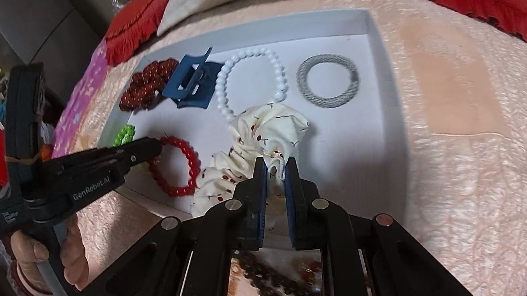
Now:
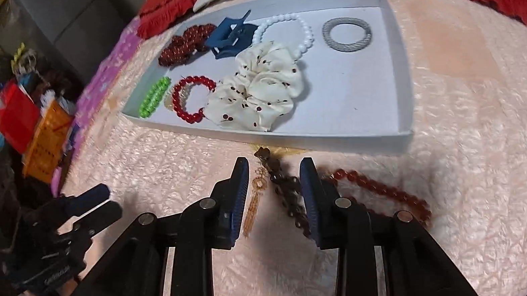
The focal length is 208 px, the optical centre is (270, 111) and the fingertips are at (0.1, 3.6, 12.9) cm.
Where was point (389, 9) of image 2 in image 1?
[378, 37]
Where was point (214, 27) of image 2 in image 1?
[175, 64]
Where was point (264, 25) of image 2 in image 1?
[229, 63]
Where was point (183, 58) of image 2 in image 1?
[143, 105]
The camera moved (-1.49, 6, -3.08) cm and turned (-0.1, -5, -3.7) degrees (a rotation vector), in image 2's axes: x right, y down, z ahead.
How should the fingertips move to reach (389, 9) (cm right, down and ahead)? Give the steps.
Match in image 1: (378, 37)
Lens distortion: too large to triangulate
Depth by eye ~ 17.7 cm
Right of the camera ~ 12.8 cm
Down from the camera ~ -11.1 cm
Offset = (right, down, depth) - fingertips = (12.8, -11.1, 17.7) - (0.1, 3.6, 12.9) = (12.7, -14.7, 4.8) cm
Between the fingers? no
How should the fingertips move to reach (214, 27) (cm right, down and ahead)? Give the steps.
Match in image 1: (175, 64)
Lens distortion: too large to triangulate
Depth by eye ~ 30.5 cm
Right of the camera ~ -8.9 cm
Down from the camera ~ -13.5 cm
Offset = (right, down, depth) - fingertips = (-8.9, -13.5, 30.5) - (0.1, 3.6, 12.9) = (-9.0, -17.1, 17.6) cm
Between the fingers? no
